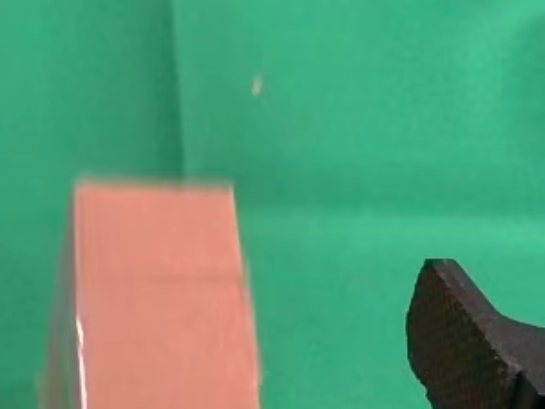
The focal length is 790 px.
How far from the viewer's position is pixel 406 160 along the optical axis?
1.832 feet

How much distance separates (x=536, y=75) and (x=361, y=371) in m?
0.265

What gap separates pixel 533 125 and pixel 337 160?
14.3cm

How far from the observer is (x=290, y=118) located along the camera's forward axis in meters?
0.555

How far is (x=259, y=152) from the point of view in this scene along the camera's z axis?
537mm

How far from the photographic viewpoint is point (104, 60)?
544 millimetres

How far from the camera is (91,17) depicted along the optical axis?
559 millimetres

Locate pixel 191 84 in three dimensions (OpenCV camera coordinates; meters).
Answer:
(-0.058, -0.083, 0.551)

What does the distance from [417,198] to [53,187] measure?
0.239m

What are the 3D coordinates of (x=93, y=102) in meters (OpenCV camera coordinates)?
(-0.122, -0.070, 0.527)

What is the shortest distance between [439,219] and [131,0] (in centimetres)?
26.4

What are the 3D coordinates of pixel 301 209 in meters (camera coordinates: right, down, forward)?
(0.016, 0.003, 0.526)

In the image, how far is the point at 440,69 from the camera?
0.599 meters

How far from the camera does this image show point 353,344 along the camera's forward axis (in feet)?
1.614

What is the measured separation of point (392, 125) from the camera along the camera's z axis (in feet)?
1.868

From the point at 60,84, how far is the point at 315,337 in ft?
0.783

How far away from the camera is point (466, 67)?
0.604 metres

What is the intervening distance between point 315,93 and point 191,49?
9.2cm
